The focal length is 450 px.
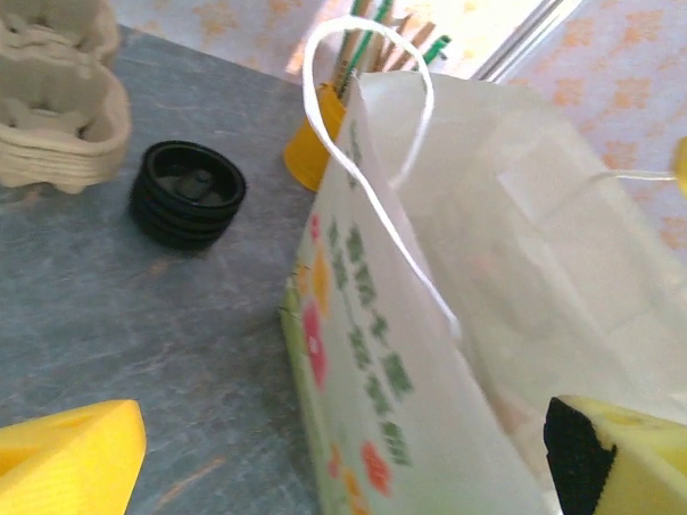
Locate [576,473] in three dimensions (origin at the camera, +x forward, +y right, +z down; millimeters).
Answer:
(83, 43, 40)

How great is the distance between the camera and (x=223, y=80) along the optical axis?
588 millimetres

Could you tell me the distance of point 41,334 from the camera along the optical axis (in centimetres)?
30.6

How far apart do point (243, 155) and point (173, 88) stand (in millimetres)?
115

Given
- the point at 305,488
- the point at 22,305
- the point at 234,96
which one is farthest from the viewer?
the point at 234,96

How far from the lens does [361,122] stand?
0.225 m

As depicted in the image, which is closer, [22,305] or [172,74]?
[22,305]

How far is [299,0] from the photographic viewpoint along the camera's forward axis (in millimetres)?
611

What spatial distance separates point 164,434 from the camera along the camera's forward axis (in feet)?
1.042

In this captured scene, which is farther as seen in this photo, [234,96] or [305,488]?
[234,96]

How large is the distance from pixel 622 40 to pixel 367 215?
2.240 ft

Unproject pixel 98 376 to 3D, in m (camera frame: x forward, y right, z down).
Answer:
(0.313, -0.174, 0.085)

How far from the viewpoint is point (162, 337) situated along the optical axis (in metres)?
0.355

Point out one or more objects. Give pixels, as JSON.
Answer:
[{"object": "yellow cup", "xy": [313, 141]}]

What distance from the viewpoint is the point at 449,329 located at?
0.177 m

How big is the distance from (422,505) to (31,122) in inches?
15.21

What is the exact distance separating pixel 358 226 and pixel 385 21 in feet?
1.184

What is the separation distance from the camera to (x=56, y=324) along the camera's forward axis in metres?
0.315
